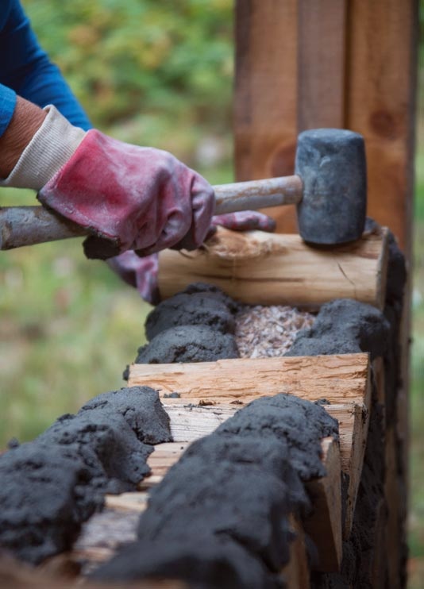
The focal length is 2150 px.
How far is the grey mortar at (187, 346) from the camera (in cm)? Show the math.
Opposite edges: (138, 353), (238, 348)
Actual size: about 9.6 cm
Size in the image = sqrt((238 - 138)^2 + (353 - 348)^2) = 100 px
Distance = focal length * actual size / size in the image = 2150 * 9.6 / 100 = 206.4 cm
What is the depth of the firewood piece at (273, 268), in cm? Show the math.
Opposite edges: (159, 266), (387, 266)
Actual size: about 23.1 cm
Size in the image = 387 - 159 = 228 px
Distance = focal length * actual size / size in the image = 2150 * 23.1 / 228 = 217.8 cm
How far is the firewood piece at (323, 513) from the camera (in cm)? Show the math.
Opposite edges: (324, 438), (323, 572)
Actual size: about 11.4 cm
Size in the image = sqrt((324 - 323)^2 + (572 - 438)^2) = 134 px
Distance = focal length * actual size / size in the image = 2150 * 11.4 / 134 = 182.9 cm
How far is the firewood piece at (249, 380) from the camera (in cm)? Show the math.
Opposite edges: (129, 373), (370, 380)
Actual size: about 22.2 cm
Size in the image = sqrt((370 - 129)^2 + (380 - 373)^2) = 241 px
Distance = focal length * actual size / size in the image = 2150 * 22.2 / 241 = 198.0 cm
